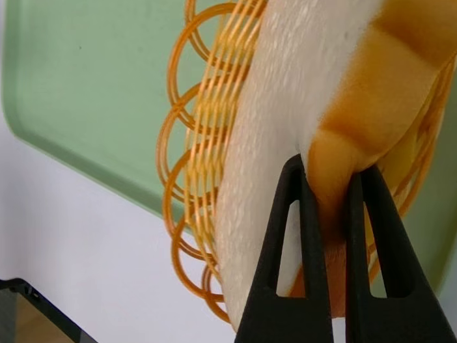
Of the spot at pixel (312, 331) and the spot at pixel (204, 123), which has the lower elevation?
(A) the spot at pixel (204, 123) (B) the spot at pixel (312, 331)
A
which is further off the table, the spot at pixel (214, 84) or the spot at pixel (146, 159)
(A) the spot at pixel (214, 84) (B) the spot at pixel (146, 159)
A
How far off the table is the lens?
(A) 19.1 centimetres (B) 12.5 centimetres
A
